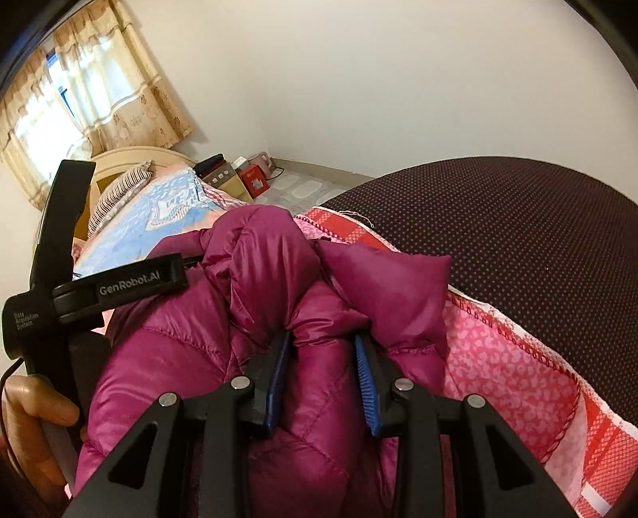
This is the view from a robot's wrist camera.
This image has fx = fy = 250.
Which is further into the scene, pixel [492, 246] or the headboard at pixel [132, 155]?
That's the headboard at pixel [132, 155].
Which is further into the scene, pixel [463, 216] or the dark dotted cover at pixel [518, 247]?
That's pixel [463, 216].
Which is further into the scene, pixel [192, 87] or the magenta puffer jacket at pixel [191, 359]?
That's pixel [192, 87].
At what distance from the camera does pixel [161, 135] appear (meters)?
Around 1.30 m.
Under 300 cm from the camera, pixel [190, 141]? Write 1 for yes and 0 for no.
1
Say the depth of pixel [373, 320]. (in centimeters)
Close to 11 cm.
